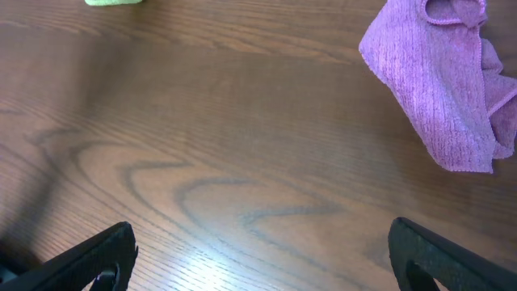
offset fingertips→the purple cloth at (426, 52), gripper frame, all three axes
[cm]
right 16.2 cm, up 4.7 cm and forward 19.3 cm

